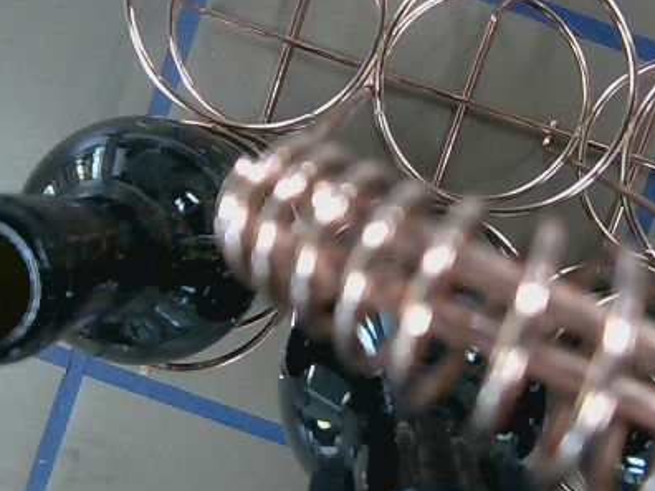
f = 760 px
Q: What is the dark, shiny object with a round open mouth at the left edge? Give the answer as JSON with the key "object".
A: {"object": "glass bottle"}
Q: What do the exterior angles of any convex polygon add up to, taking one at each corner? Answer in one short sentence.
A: They always add up to 360 degrees.
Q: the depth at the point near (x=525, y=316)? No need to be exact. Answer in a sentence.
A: From the viewpoint of this photo, the point near (x=525, y=316) is 14 centimetres away.
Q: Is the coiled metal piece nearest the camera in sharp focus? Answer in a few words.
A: No, it's blurry.
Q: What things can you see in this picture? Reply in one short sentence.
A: There are dark glass bottles, a copper-coloured wire rack with rings, a blurry copper-coloured coil and blue tape on a grey surface.
